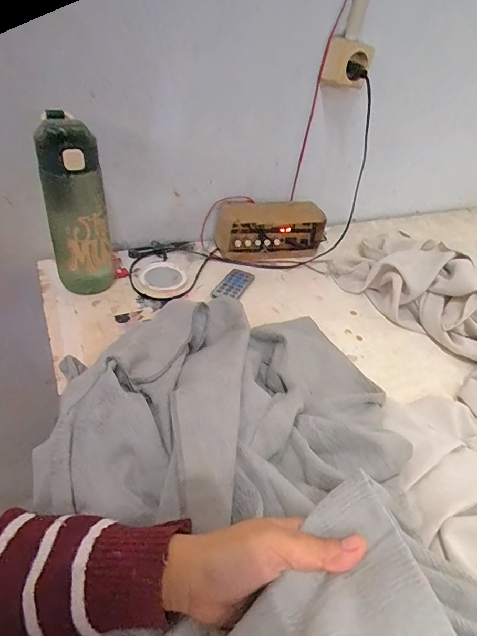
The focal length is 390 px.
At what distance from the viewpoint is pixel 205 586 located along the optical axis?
228 millimetres

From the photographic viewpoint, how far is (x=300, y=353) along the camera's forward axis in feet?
1.515

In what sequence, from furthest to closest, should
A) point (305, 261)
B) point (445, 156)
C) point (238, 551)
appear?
point (445, 156)
point (305, 261)
point (238, 551)

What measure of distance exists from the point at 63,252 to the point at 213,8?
32.0cm

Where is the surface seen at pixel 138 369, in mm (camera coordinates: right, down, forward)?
(-97, 51, 377)

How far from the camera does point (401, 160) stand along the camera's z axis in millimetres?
788

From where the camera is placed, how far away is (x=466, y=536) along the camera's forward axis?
0.305m

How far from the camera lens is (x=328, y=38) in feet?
1.922

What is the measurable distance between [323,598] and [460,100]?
884 millimetres

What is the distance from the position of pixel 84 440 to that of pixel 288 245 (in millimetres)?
484

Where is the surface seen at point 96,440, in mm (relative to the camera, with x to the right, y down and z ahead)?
(-117, 101, 320)

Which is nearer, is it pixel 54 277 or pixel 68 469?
pixel 68 469

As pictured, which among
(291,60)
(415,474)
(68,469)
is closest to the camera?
(68,469)

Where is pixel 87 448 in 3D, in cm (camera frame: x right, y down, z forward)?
(-12.4, 10.8, 31.8)

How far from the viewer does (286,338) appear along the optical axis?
0.471 metres

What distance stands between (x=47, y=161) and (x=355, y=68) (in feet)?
1.521

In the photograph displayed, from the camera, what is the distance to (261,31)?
47.9 centimetres

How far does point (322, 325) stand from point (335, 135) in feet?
1.155

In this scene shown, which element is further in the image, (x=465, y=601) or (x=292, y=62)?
(x=292, y=62)

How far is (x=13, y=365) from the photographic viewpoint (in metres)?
0.727

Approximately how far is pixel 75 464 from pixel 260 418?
0.157 meters

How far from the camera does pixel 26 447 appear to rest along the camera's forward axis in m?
0.788
